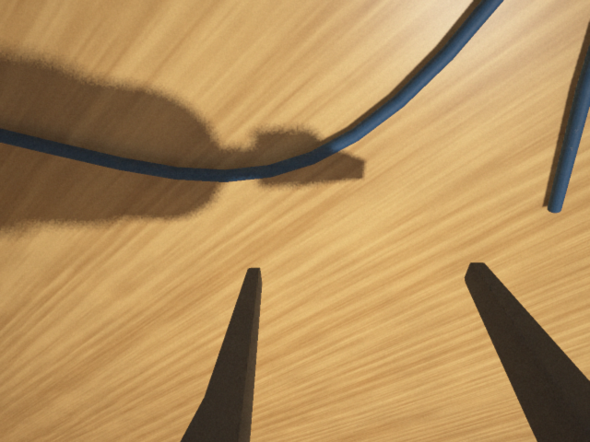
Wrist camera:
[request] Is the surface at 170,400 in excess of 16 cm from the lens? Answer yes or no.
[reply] yes
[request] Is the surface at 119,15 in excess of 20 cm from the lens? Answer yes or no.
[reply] no
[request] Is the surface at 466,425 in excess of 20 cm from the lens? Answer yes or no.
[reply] yes
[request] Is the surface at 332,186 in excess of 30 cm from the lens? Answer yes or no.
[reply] no
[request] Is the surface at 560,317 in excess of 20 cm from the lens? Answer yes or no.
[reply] yes
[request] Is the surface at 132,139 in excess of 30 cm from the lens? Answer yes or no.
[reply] no
